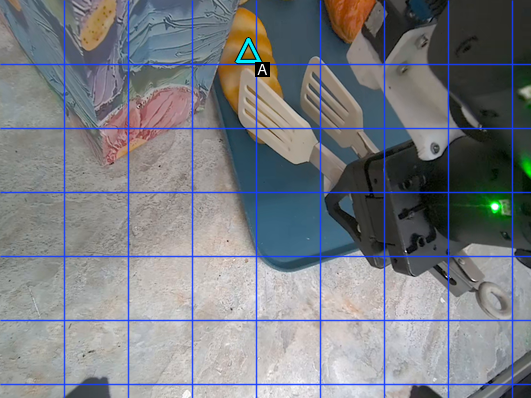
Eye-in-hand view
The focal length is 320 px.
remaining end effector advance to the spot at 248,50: 28.0 centimeters
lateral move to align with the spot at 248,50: left 0.7 centimeters
